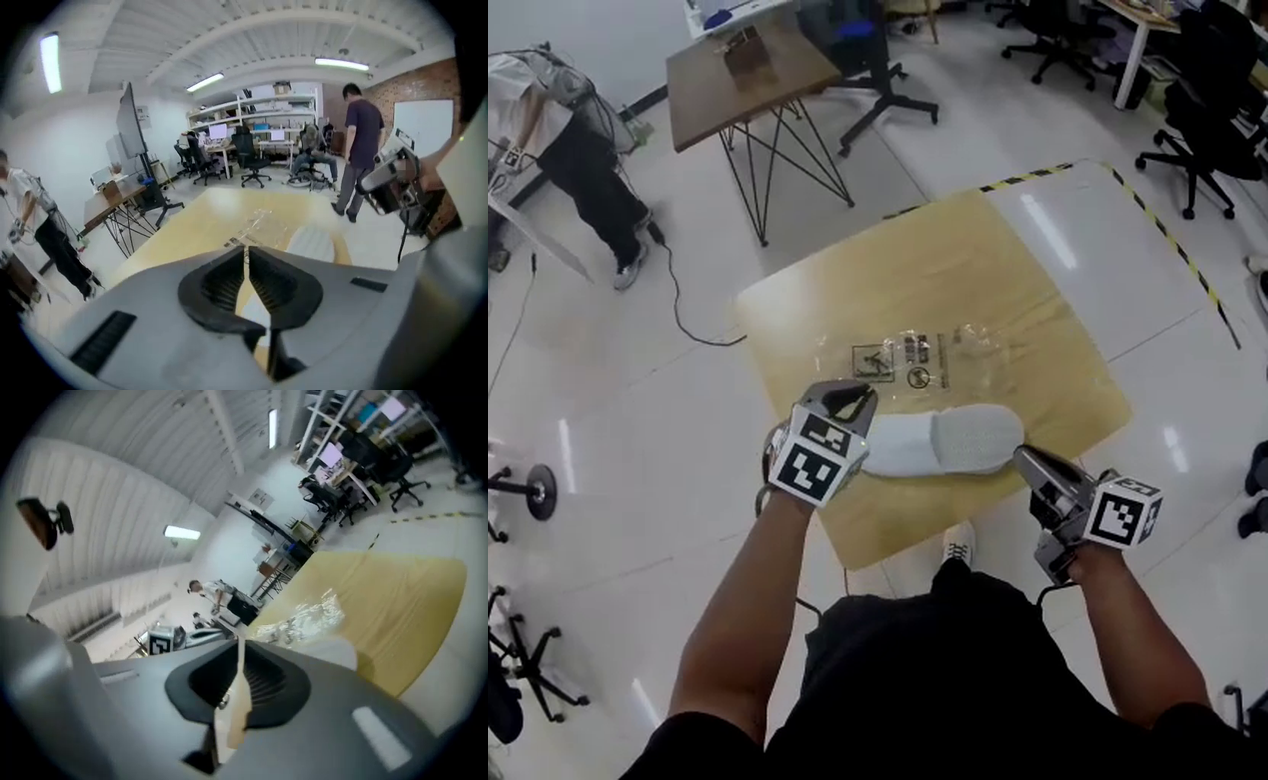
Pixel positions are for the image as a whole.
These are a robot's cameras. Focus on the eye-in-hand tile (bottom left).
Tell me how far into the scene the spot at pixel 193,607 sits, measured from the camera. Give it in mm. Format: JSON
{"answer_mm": 4286}

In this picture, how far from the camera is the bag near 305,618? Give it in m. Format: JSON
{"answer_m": 0.320}

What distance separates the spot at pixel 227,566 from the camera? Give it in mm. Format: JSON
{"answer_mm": 3622}

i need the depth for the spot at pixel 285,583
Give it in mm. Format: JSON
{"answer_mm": 2673}

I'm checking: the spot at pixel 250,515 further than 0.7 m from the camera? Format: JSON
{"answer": true}

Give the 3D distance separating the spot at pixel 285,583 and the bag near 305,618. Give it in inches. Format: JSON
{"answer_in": 98.3}

